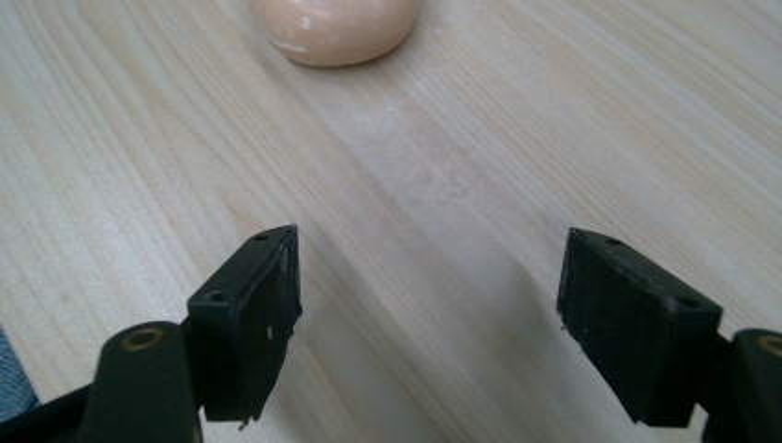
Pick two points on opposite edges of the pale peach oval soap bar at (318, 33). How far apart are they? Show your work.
Actual span ~ 4.3 cm
Opposite edges: (266, 33), (406, 33)
Apparent span = 406 - 266 = 140 px
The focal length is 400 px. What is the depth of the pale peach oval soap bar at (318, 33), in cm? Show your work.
Depth = focal length * actual span / apparent span = 400 * 4.3 / 140 = 12.3 cm
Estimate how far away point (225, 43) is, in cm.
13.9
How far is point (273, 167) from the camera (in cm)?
12.5
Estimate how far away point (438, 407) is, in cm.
10.6
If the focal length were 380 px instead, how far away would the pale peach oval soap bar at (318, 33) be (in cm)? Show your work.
Depth = focal length * actual span / apparent span = 380 * 4.3 / 140 = 11.7 cm
